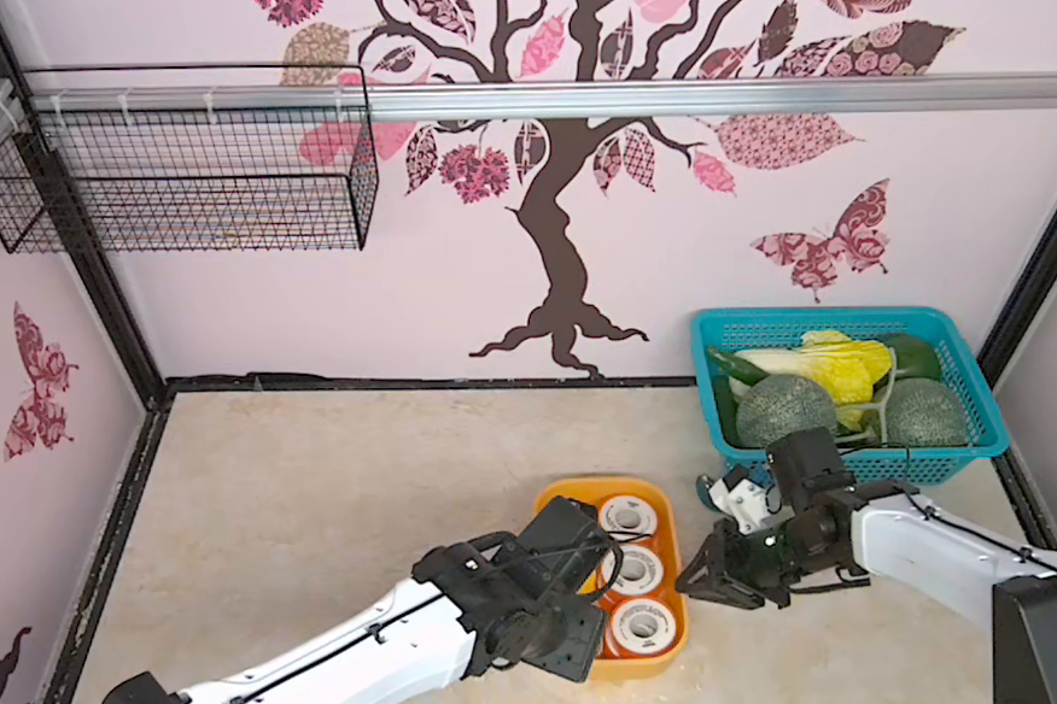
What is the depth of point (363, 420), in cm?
120.3
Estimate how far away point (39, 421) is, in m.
1.01
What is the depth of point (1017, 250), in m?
1.12
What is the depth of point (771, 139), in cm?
101.8
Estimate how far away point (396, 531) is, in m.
1.09
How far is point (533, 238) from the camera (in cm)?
112.8
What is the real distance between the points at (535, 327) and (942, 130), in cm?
54.7
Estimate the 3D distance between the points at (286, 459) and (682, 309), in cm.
58.0
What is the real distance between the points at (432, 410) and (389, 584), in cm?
28.0
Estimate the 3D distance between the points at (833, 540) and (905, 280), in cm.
59.1
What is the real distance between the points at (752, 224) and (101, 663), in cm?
93.3
